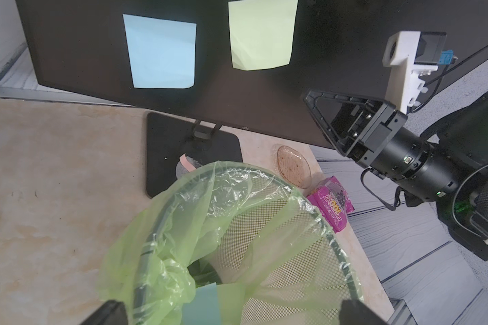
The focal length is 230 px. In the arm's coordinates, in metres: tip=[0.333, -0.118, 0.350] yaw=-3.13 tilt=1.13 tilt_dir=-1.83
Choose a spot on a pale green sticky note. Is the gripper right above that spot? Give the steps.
Pale green sticky note: pixel (262, 18)
Spot straight below the gripper: (163, 314)
Gap right in the image ≈ 0.044 m
Gap up in the image ≈ 0.258 m
Image right, in the arm's axes = (cos(yaw), sin(yaw)) = (cos(-3.13), sin(-3.13)) = (-1.000, -0.012)
Image up, in the arm's axes = (-sin(yaw), cos(yaw)) = (0.012, -1.000)
Move = gap right × image right + gap up × image up = 0.044 × (-1.000, -0.012) + 0.258 × (0.012, -1.000) = (-0.041, -0.259) m
Target = tip + move = (0.333, -0.118) + (-0.041, -0.259) = (0.292, -0.377) m
Distance to move = √((-0.041)² + (-0.259)²) = 0.262 m
Lined up (within 0.02 m)? 0.262 ≥ 0.02, so no
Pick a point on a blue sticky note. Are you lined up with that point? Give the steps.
Blue sticky note: pixel (160, 40)
Spot straight below the gripper: (163, 314)
Gap right in the image ≈ -0.047 m
Gap up in the image ≈ 0.247 m
Image right, in the arm's axes = (cos(yaw), sin(yaw)) = (cos(-3.13), sin(-3.13)) = (-1.000, -0.012)
Image up, in the arm's axes = (-sin(yaw), cos(yaw)) = (0.012, -1.000)
Move = gap right × image right + gap up × image up = -0.047 × (-1.000, -0.012) + 0.247 × (0.012, -1.000) = (0.050, -0.246) m
Target = tip + move = (0.333, -0.118) + (0.050, -0.246) = (0.383, -0.364) m
Distance to move = √(0.050² + (-0.246)²) = 0.251 m
Lined up (within 0.02 m)? 0.251 ≥ 0.02, so no
